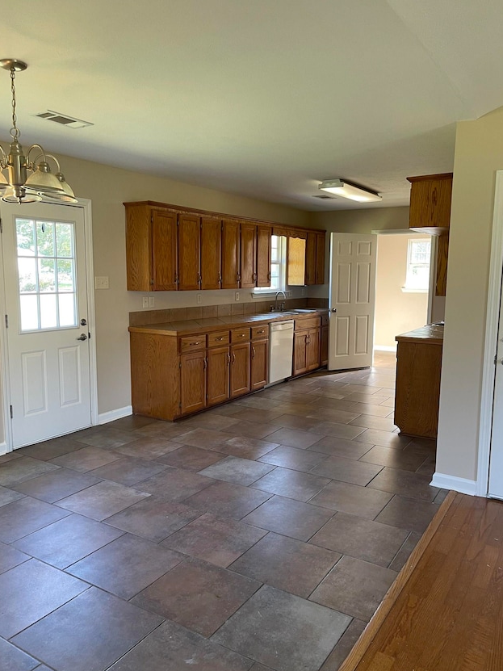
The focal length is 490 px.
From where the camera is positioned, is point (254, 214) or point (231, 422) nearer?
point (231, 422)

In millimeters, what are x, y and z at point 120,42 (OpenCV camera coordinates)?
(-569, -1275, 2162)

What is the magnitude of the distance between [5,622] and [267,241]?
541 cm

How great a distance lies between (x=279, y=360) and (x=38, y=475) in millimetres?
3560

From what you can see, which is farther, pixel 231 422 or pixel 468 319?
pixel 231 422

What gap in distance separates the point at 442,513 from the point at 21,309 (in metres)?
3.51

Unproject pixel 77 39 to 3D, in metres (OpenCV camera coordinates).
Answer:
(-0.75, -1.27, 2.15)

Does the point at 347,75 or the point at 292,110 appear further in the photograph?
the point at 292,110

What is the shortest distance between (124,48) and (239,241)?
3.94 m

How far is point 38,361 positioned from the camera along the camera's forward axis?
4.26m

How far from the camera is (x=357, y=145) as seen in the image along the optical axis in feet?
12.7

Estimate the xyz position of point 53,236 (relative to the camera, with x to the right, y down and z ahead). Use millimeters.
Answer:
(-1709, -850, 4288)

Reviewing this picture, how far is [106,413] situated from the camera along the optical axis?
4.93 metres

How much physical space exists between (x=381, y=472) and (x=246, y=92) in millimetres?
2767

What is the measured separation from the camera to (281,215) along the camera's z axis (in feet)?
24.7

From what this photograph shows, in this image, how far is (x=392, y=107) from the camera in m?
2.97

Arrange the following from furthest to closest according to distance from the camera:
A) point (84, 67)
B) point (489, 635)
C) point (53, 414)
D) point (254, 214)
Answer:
point (254, 214), point (53, 414), point (84, 67), point (489, 635)

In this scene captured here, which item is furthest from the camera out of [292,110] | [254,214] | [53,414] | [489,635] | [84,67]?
[254,214]

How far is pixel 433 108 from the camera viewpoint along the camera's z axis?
296 centimetres

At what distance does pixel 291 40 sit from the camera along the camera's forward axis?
2.13m

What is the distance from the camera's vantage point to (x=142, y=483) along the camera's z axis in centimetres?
350

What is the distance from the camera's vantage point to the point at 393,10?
1.85m

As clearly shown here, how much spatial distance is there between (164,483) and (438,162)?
357 cm
